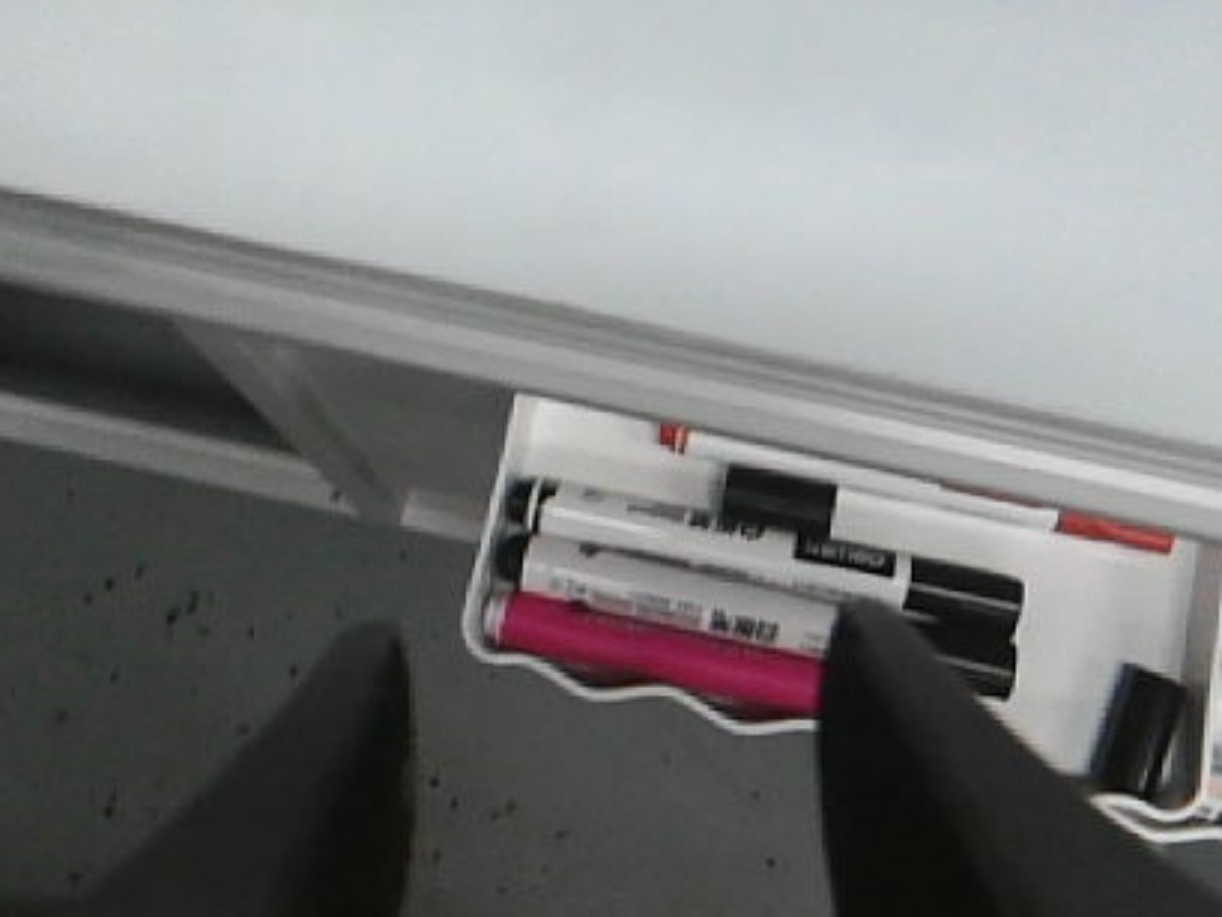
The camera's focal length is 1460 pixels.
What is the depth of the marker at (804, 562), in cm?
40.5
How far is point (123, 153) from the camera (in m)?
0.273
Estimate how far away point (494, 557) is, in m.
0.410
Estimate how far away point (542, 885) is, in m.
1.037
